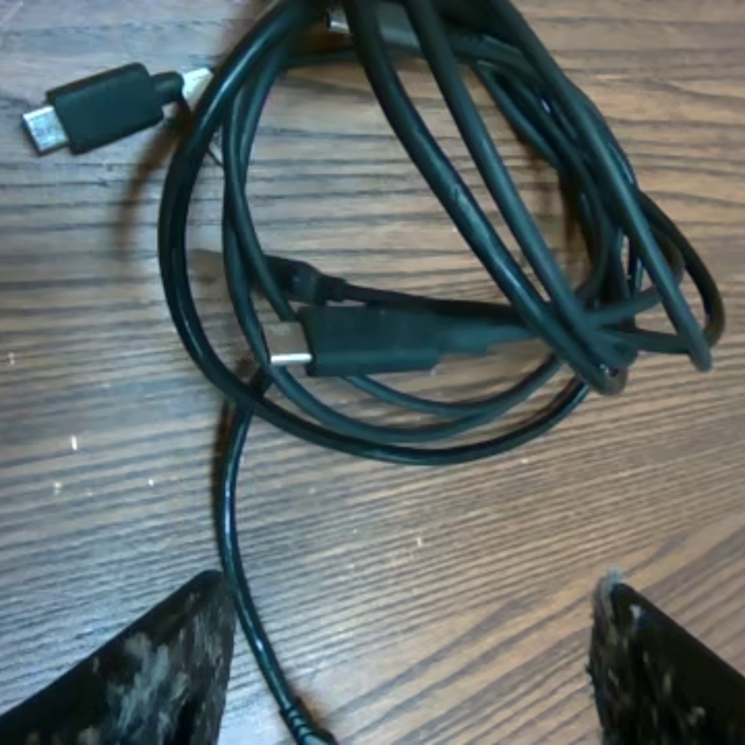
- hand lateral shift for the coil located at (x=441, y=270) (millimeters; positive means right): 6
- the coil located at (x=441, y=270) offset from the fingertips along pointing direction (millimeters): 116
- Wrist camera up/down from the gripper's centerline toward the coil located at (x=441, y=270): up
